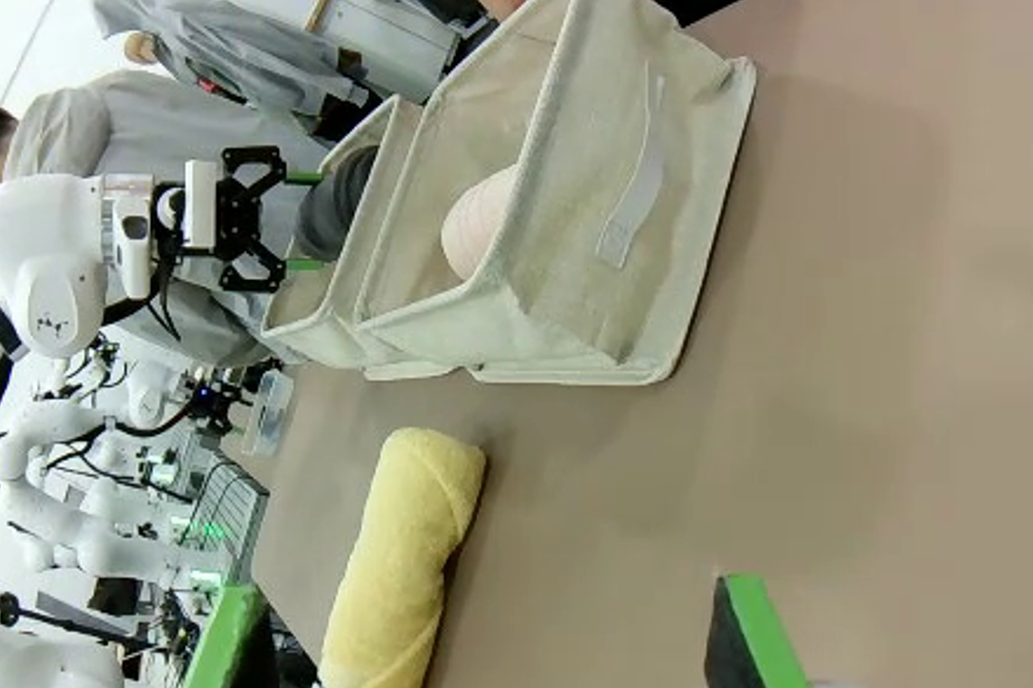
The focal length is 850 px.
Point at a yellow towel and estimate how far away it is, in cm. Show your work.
Location: (428, 475)
Edges: (351, 560), (443, 587)
Apparent span = √((443 - 351)² + (587 - 560)²) = 96 px
Actual span ≈ 7.1 cm
Distance from the camera = focal length · actual span / apparent span = 850 · 7.1 / 96 = 62.9 cm
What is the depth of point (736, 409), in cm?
42.3
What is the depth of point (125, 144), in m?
1.37
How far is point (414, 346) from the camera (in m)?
0.62
